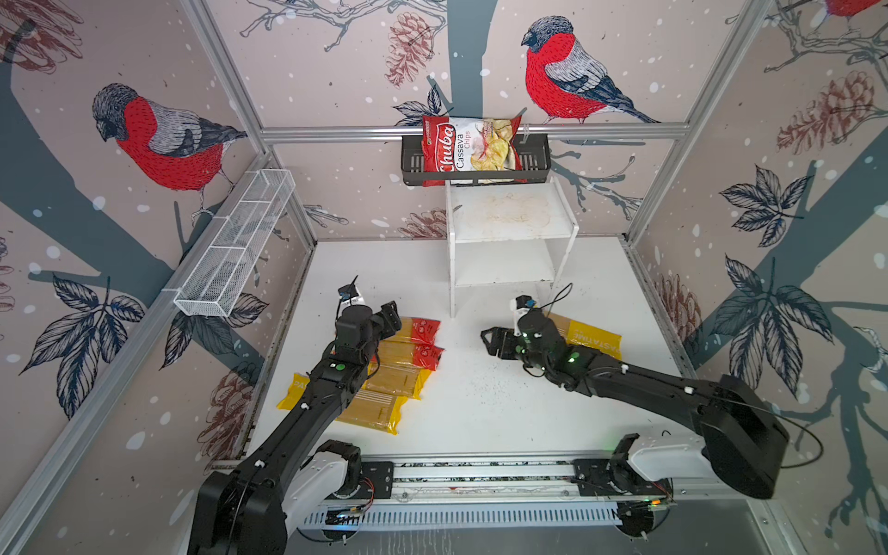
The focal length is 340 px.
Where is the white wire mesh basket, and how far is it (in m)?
(241, 235), 0.817 m
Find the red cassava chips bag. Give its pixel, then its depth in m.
(449, 143), 0.881 m
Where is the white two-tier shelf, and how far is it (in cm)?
(518, 235), 78.2 cm
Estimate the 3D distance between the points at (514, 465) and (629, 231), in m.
0.92
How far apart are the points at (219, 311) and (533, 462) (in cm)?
74.7
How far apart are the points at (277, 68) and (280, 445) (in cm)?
84.1
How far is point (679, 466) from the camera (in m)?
0.54
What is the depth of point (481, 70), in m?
0.87
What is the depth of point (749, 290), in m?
0.77
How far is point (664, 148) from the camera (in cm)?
101.0
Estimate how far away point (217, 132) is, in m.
0.81
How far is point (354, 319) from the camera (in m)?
0.62
